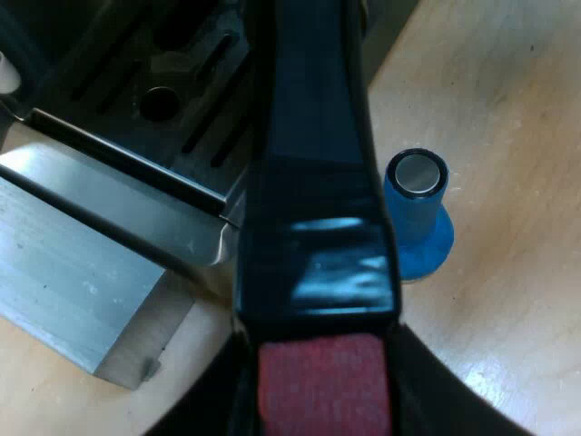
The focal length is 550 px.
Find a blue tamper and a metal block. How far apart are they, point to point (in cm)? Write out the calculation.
Blue tamper: pixel (416, 213), depth ~ 23.3 cm
Metal block: pixel (73, 291), depth ~ 23.5 cm
Gap across the image ~ 14.9 cm
Depth gap = 23.5 - 23.3 = 0.2 cm
Distance = sqrt(gap across the image**2 + depth gap**2) = sqrt(14.9**2 + 0.2**2) = 14.9 cm
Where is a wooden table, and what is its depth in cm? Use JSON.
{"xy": [508, 136], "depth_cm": 30.8}
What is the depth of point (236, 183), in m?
0.24
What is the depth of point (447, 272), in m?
0.28
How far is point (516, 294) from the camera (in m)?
0.27
